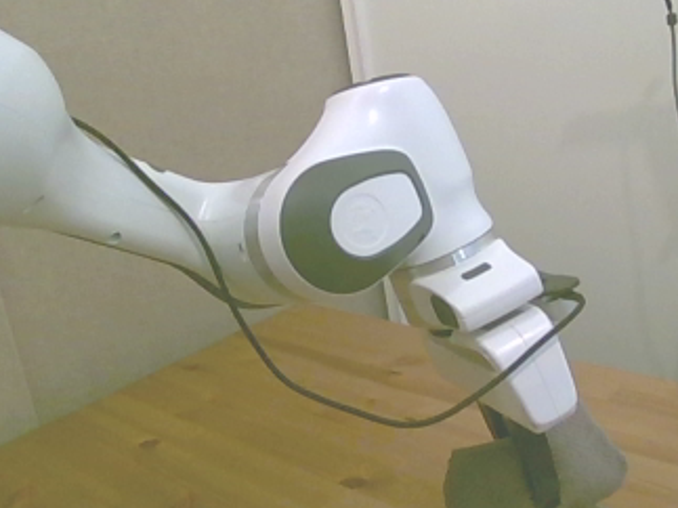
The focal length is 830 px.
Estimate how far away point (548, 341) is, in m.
0.538
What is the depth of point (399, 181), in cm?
53.1
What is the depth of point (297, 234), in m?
0.499
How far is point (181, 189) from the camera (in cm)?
57.8
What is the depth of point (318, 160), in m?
0.520
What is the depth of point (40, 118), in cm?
42.4
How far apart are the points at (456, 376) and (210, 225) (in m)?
0.229
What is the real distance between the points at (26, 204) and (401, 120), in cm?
23.7
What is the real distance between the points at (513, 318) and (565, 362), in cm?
4.4
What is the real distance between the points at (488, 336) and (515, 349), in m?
0.019
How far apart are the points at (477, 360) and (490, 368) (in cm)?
2.1
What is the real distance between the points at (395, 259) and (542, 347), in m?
0.111
